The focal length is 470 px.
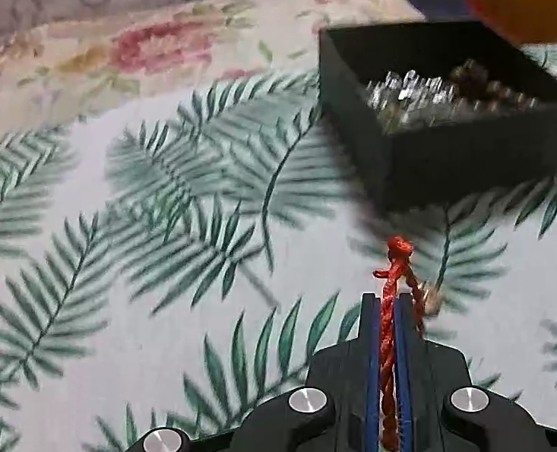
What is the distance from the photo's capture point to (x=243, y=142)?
302 mm

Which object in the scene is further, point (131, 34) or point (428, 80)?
point (131, 34)

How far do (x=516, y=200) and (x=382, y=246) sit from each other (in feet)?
0.290

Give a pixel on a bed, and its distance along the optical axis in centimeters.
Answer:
[145, 55], 107.4 centimeters

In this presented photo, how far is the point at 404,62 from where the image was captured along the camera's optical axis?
31.3 centimetres

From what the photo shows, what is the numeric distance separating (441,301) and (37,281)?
0.213 metres

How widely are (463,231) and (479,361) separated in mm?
78

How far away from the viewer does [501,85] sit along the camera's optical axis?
0.943ft

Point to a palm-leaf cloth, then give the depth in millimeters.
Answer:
[145, 222], 259 millimeters

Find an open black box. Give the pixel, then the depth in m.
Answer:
[453, 124], 0.208 m

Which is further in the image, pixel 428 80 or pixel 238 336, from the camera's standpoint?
pixel 428 80

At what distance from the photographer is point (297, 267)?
23.0 cm

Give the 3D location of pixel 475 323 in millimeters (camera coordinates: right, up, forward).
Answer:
(87, -46, 196)

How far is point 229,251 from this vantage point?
240 mm

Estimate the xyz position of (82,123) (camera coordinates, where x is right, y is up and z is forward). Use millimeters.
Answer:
(-156, 75, 336)

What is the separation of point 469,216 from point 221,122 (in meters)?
0.178

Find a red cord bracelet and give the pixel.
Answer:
(390, 329)

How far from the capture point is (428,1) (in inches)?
47.79

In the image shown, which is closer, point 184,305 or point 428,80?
point 184,305

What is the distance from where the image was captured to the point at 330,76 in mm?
280

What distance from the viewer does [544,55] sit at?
0.368 metres
